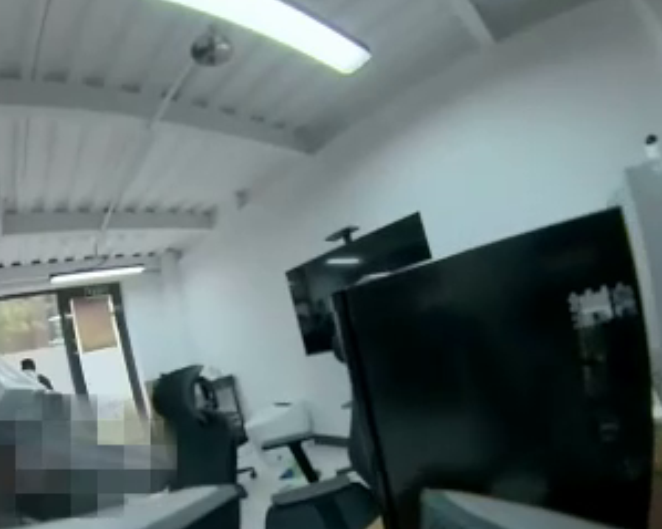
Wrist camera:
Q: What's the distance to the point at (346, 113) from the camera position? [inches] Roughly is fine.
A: Roughly 107 in.
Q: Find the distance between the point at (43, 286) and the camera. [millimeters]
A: Looks like 3760 mm.
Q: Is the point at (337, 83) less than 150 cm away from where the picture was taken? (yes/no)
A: No.
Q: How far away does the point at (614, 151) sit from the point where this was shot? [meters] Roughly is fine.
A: Depth: 1.43 m.
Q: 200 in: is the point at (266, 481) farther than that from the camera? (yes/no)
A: No.
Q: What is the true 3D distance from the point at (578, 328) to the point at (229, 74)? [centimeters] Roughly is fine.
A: About 243 cm, straight-line.
